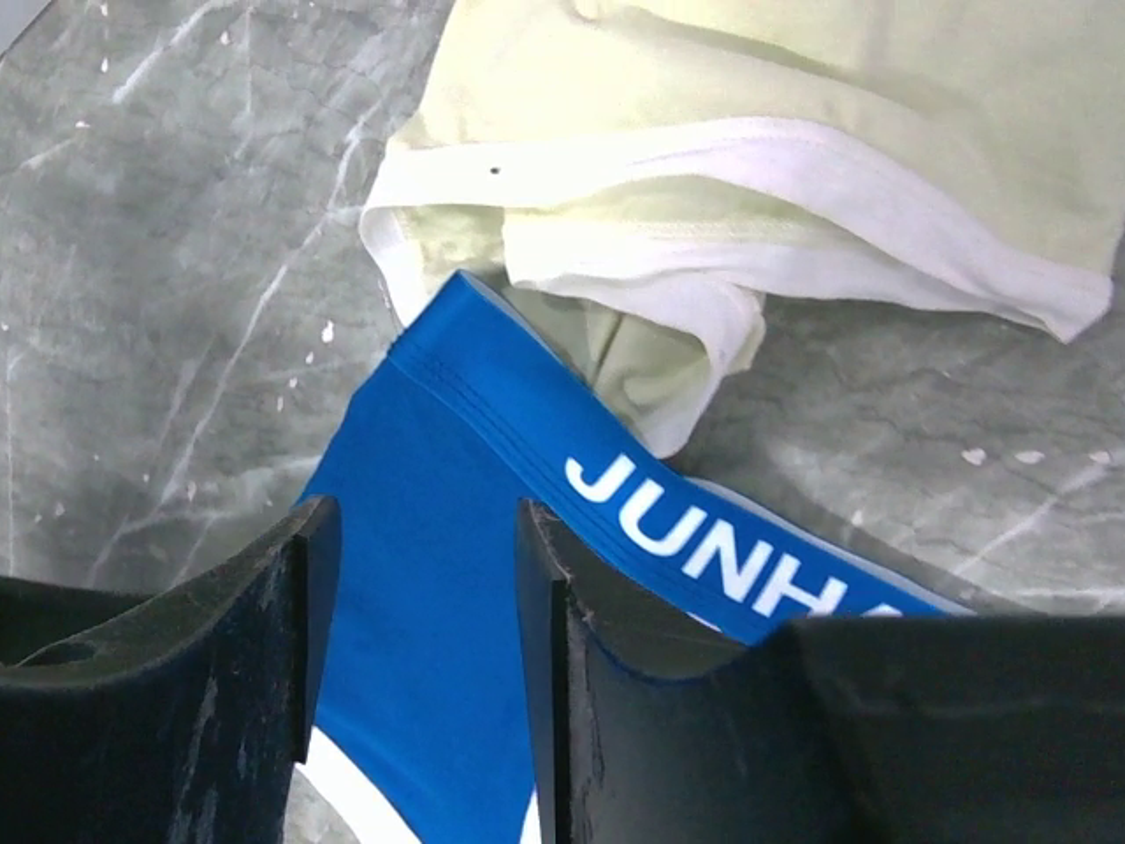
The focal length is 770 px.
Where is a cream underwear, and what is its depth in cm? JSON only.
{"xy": [788, 123], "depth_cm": 14.3}
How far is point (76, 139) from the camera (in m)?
0.248
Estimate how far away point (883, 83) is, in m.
0.147
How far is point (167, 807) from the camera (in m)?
0.063
